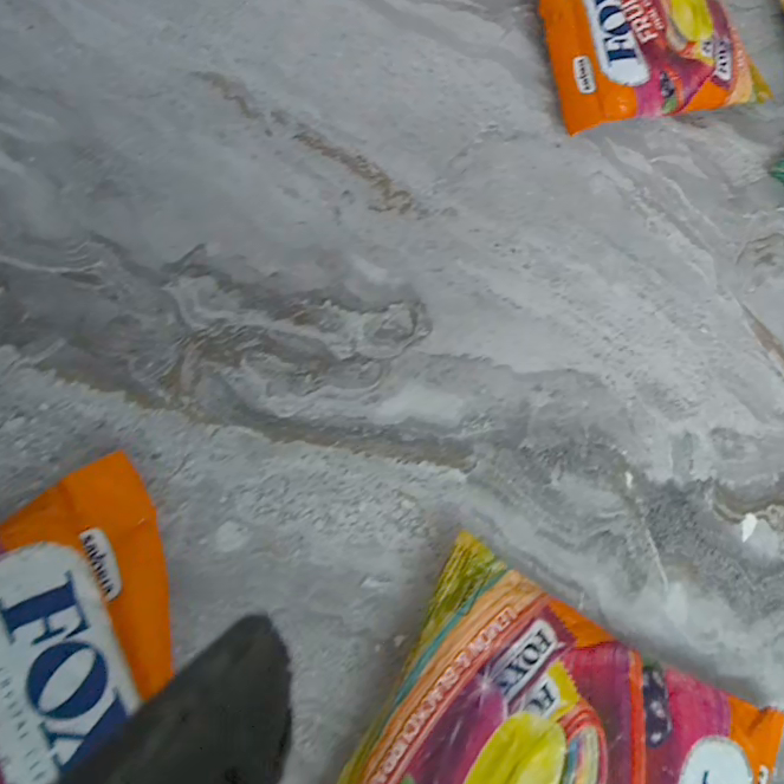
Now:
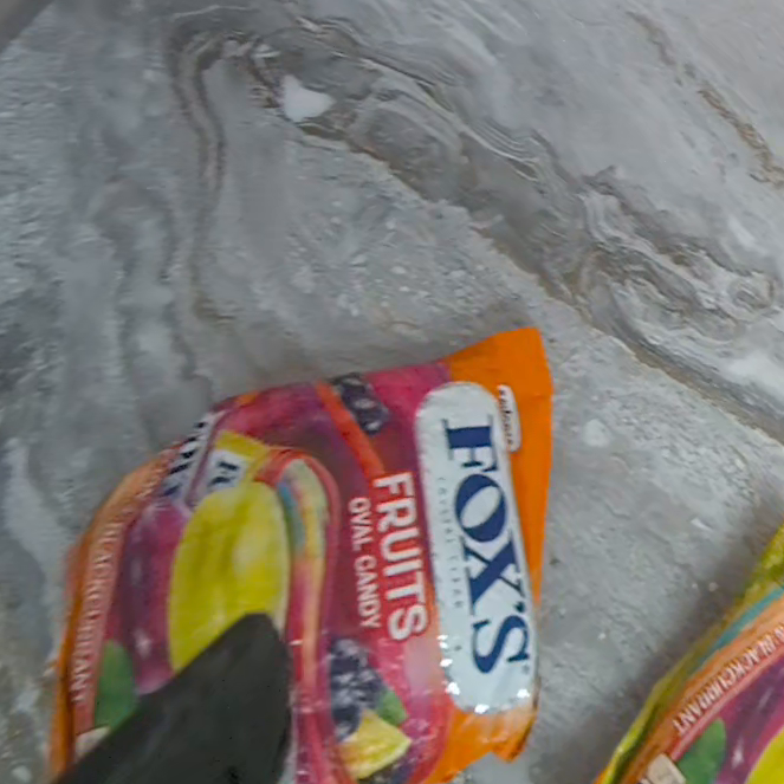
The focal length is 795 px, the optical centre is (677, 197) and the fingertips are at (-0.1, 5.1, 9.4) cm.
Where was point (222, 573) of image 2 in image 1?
out of view
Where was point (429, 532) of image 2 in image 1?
out of view
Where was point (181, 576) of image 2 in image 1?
out of view
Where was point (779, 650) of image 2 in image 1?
[464, 677]
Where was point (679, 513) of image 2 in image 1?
[347, 582]
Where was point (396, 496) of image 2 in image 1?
out of view
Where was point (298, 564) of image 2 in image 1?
out of view
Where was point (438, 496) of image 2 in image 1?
out of view
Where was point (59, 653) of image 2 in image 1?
out of view
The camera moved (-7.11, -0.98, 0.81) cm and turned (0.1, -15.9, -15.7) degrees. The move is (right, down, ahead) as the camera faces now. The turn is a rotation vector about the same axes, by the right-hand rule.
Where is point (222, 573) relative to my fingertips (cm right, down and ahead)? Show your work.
Same point in image 1: out of view, so can't triangulate
Estimated depth ≈ 22.7 cm
Right of the camera ≈ -13.0 cm
Down from the camera ≈ 10.0 cm
Offset = (right, down, depth) − fingertips = (-13.0, 10.0, 22.7) − (-0.1, 5.1, 9.4) = (-12.9, 4.9, 13.3) cm
Between the fingers? no
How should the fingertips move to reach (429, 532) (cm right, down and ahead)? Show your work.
Same point in image 1: out of view, so can't triangulate
Estimated depth ≈ 25.2 cm
Right of the camera ≈ -7.8 cm
Down from the camera ≈ 9.9 cm
Offset = (right, down, depth) − fingertips = (-7.8, 9.9, 25.2) − (-0.1, 5.1, 9.4) = (-7.7, 4.8, 15.8) cm
Between the fingers? no
